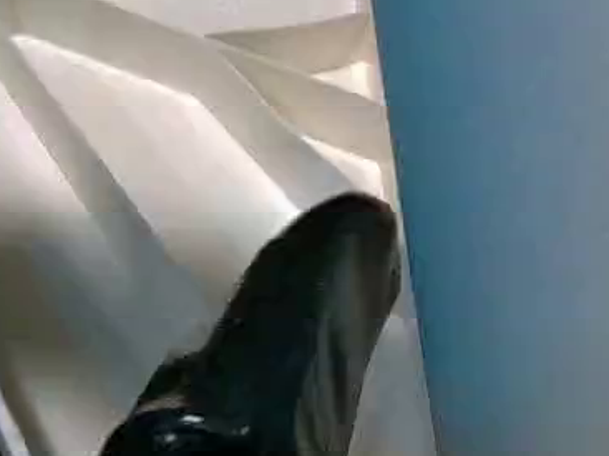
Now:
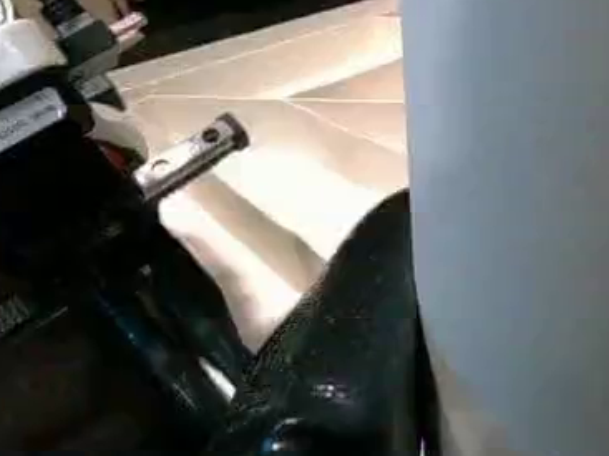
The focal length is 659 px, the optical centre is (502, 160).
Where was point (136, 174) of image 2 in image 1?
out of view
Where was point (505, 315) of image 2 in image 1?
out of view
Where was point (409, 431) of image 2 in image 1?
on the gripper
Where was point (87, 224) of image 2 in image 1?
out of view
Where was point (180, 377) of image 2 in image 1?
out of view
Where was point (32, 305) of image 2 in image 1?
out of view
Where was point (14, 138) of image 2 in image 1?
out of view
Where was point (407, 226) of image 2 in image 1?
on the gripper
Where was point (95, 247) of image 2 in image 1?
out of view
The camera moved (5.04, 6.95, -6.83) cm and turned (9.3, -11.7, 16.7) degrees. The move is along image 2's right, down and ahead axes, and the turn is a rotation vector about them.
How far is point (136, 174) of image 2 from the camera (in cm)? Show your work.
In image 1: out of view, so can't triangulate
Depth by eye ≈ 24.6 cm
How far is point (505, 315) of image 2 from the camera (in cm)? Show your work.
In image 1: out of view, so can't triangulate
Depth by eye ≈ 6.1 cm
